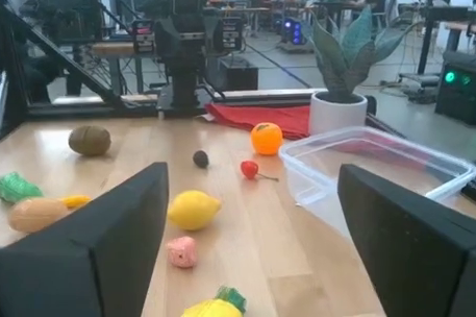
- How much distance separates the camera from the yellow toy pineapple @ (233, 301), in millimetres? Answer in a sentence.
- The depth of the yellow toy pineapple @ (233, 301) is 263 mm.
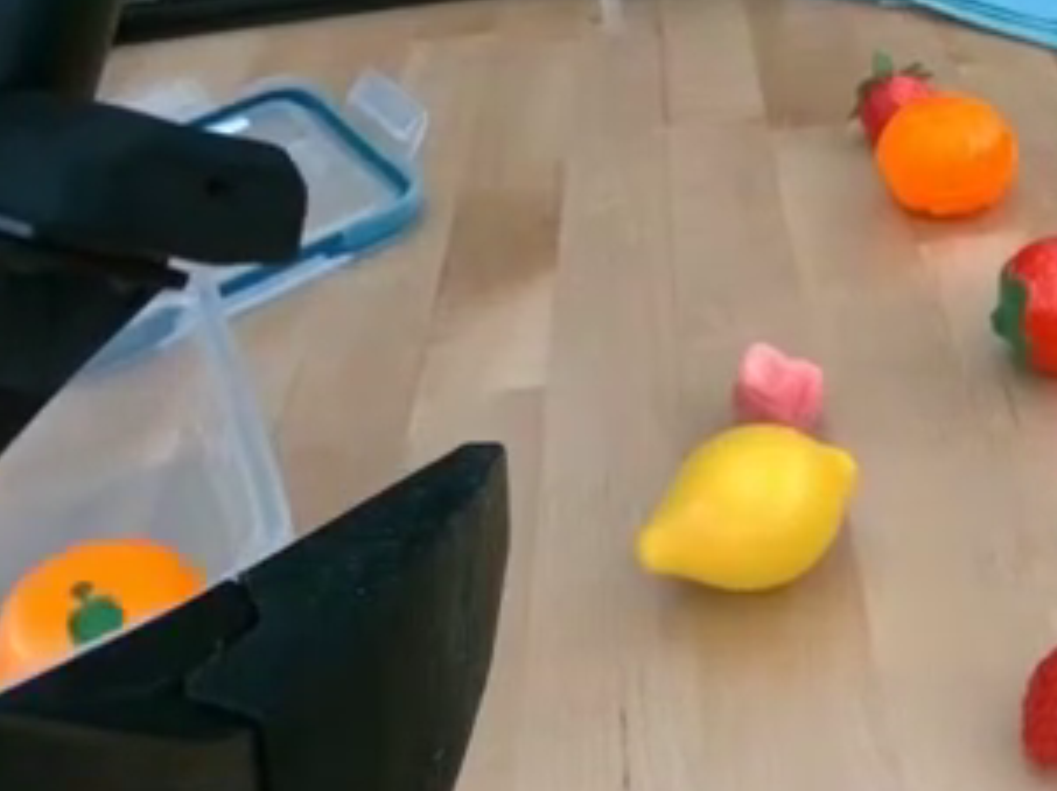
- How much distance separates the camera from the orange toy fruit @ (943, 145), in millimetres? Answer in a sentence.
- The depth of the orange toy fruit @ (943, 145) is 431 mm.
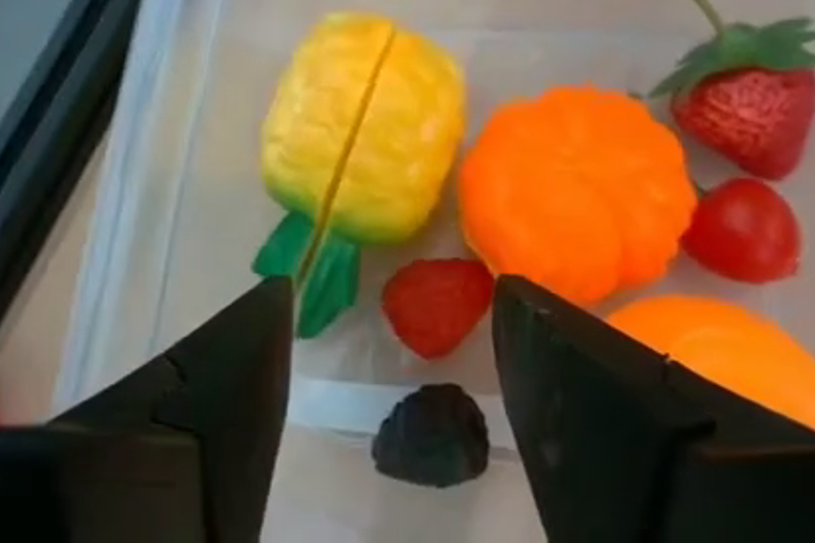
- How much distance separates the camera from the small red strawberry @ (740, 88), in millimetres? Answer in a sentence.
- The depth of the small red strawberry @ (740, 88) is 146 mm.
